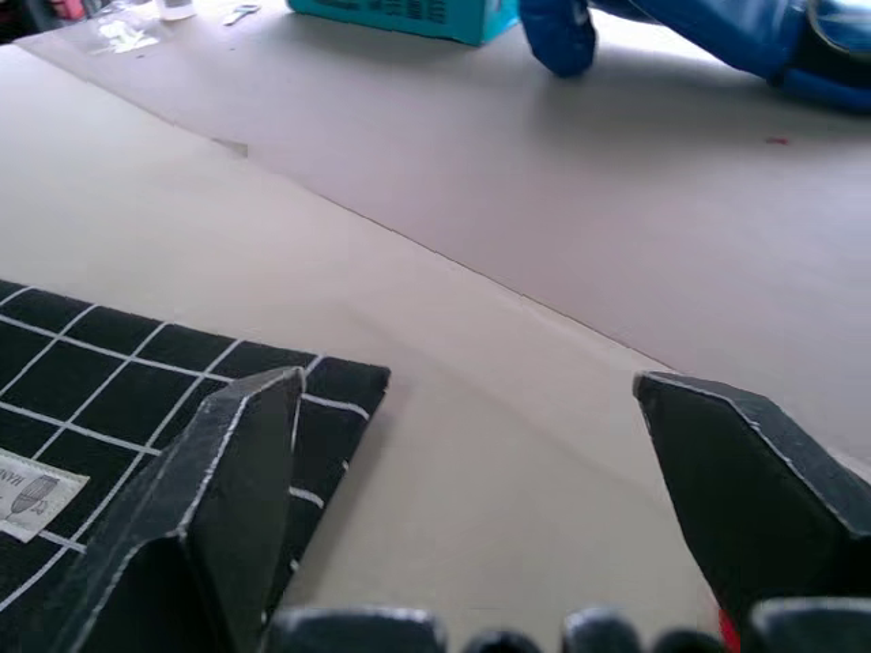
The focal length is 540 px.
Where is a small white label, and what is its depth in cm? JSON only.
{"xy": [37, 490], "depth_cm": 16.9}
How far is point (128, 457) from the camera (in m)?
0.175
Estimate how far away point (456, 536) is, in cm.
14.8
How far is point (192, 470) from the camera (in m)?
0.063
